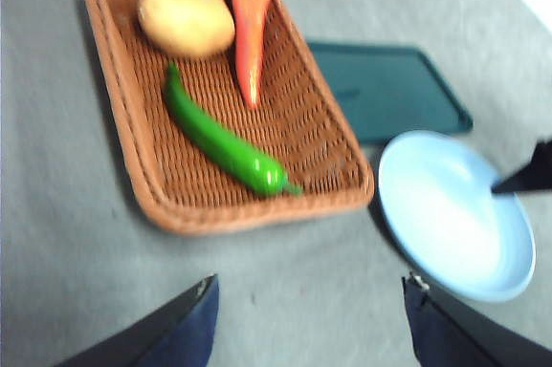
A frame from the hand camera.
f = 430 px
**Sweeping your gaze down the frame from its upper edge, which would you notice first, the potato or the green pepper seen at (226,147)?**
The potato

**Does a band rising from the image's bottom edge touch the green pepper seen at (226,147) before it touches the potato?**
Yes

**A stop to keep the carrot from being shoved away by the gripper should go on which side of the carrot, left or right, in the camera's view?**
Left

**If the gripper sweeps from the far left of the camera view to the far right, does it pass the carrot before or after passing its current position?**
Before

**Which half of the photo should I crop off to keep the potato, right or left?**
Right

